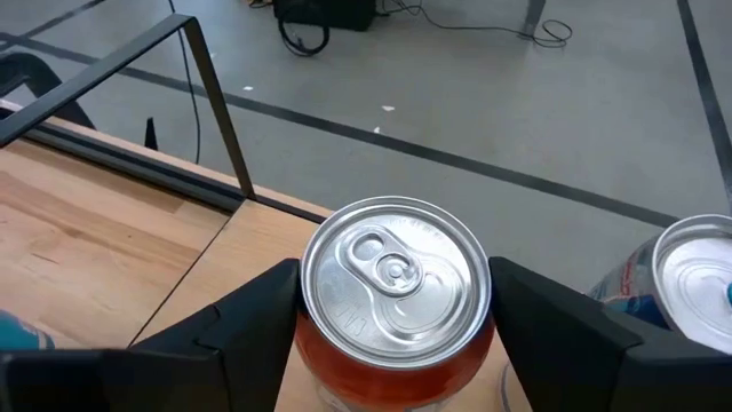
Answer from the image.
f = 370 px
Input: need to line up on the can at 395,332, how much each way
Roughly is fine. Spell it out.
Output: zero centimetres left and one centimetre down
